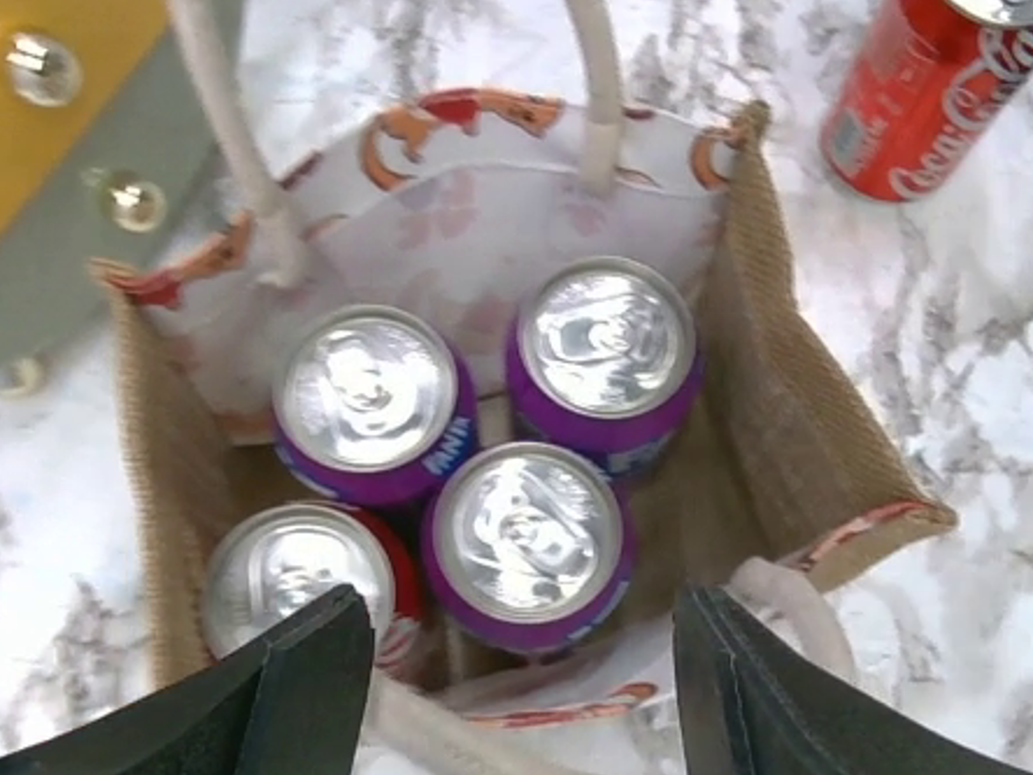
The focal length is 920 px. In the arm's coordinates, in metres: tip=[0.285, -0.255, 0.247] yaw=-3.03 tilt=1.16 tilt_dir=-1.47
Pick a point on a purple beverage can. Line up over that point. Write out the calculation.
Purple beverage can: at (526, 536)
Where the gripper would land: (532, 679)
Offset right in the picture ≈ -0.001 m
Offset up in the picture ≈ 0.038 m
Picture right, in the arm's axes = (cos(yaw), sin(yaw)) = (cos(-3.03), sin(-3.03)) = (-0.994, -0.111)
Picture up, in the arm's axes = (-sin(yaw), cos(yaw)) = (0.111, -0.994)
Move = offset right · picture right + offset up · picture up = -0.001 · (-0.994, -0.111) + 0.038 · (0.111, -0.994) = (0.005, -0.038) m
Target = tip + move = (0.285, -0.255) + (0.005, -0.038) = (0.290, -0.293) m
Length of the move = √(0.005² + (-0.038)²) = 0.038 m
Lined up before moving (within 0.02 m)? 0.038 ≥ 0.02, so no
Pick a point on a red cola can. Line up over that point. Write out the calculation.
Red cola can: at (952, 47)
Where the gripper would land: (532, 679)
Offset right in the picture ≈ 0.153 m
Offset up in the picture ≈ 0.222 m
Picture right, in the arm's axes = (cos(yaw), sin(yaw)) = (cos(-3.03), sin(-3.03)) = (-0.994, -0.111)
Picture up, in the arm's axes = (-sin(yaw), cos(yaw)) = (0.111, -0.994)
Move = offset right · picture right + offset up · picture up = 0.153 · (-0.994, -0.111) + 0.222 · (0.111, -0.994) = (-0.127, -0.238) m
Target = tip + move = (0.285, -0.255) + (-0.127, -0.238) = (0.158, -0.493) m
Length of the move = √((-0.127)² + (-0.238)²) = 0.270 m
Lined up before moving (within 0.02 m)? 0.270 ≥ 0.02, so no
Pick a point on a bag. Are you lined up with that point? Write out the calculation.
Bag: at (412, 201)
Where the gripper would land: (532, 679)
Offset right in the picture ≈ -0.039 m
Offset up in the picture ≈ 0.152 m
Picture right, in the arm's axes = (cos(yaw), sin(yaw)) = (cos(-3.03), sin(-3.03)) = (-0.994, -0.111)
Picture up, in the arm's axes = (-sin(yaw), cos(yaw)) = (0.111, -0.994)
Move = offset right · picture right + offset up · picture up = -0.039 · (-0.994, -0.111) + 0.152 · (0.111, -0.994) = (0.056, -0.147) m
Target = tip + move = (0.285, -0.255) + (0.056, -0.147) = (0.341, -0.402) m
Length of the move = √(0.056² + (-0.147)²) = 0.157 m
Lined up (within 0.02 m)? 0.157 ≥ 0.02, so no
